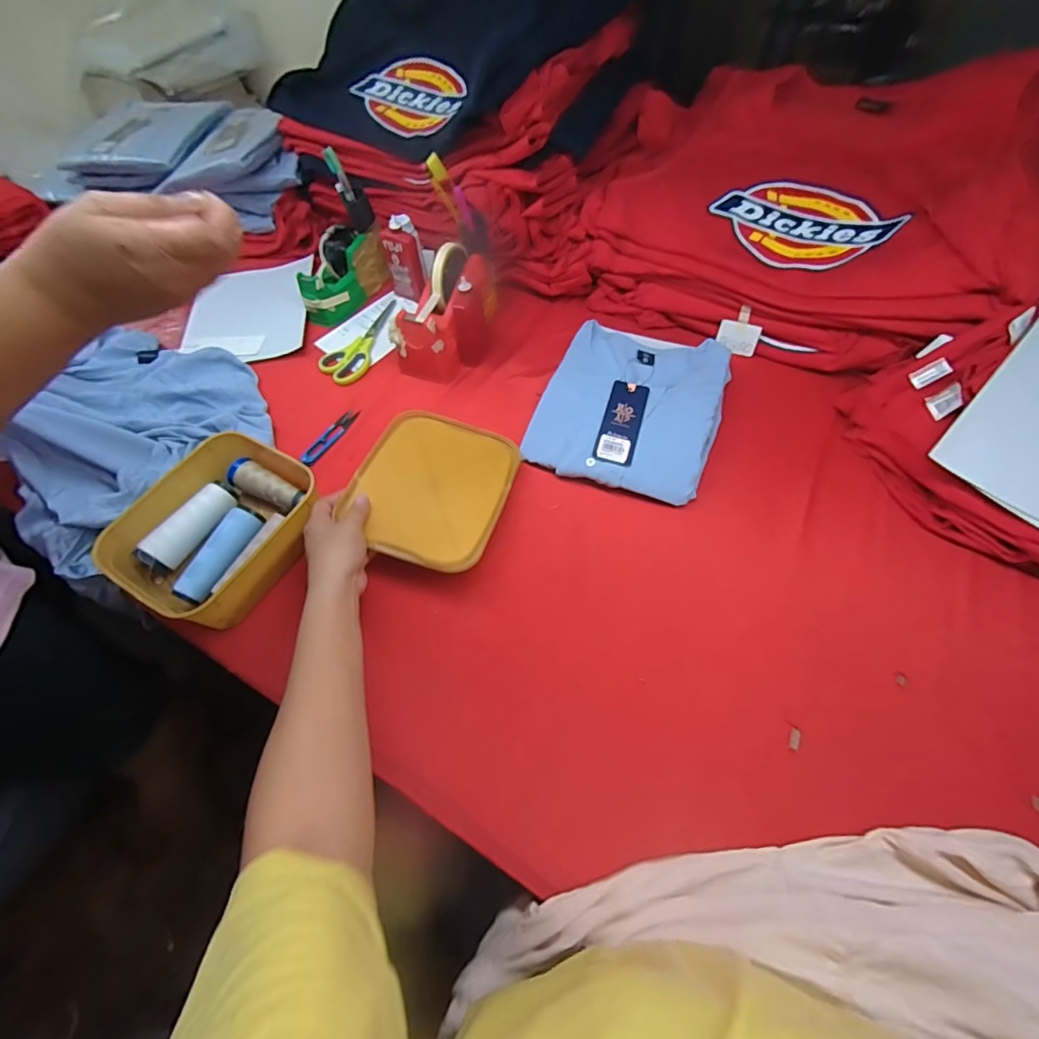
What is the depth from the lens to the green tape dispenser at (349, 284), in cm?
75.5
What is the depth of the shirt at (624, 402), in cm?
61.7
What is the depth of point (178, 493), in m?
0.496
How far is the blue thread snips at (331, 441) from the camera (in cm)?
63.3
